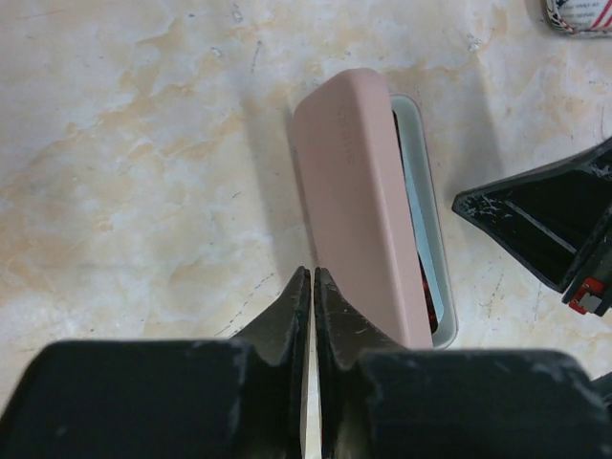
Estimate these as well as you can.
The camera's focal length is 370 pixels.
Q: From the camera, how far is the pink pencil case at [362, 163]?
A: The camera is 5.9 in from the pink pencil case at [362, 163].
